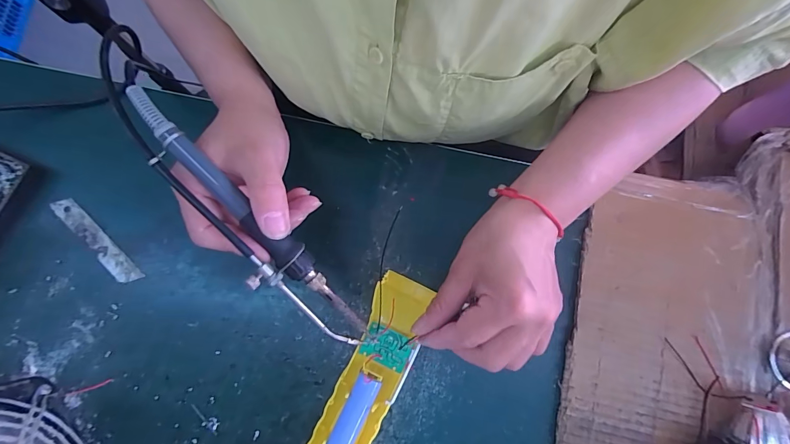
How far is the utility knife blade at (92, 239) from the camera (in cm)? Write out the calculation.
Edge pixels: (59, 200), (134, 280)
Real span parallel to the image plane ≈ 9.2 cm
Span in the image = √((134 − 59)² + (280 − 200)²) = 110 px
Focal length ≈ 380 px
Depth = focal length × real span / span in the image = 380 × 9.2 / 110 = 31.8 cm
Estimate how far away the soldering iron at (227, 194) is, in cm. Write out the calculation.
Edge pixels: (105, 34), (353, 344)
Real span parallel to the image plane ≈ 24.7 cm
Span in the image = √((353 − 105)² + (344 − 34)²) = 397 px
Depth = focal length × real span / span in the image = 380 × 24.7 / 397 = 23.6 cm
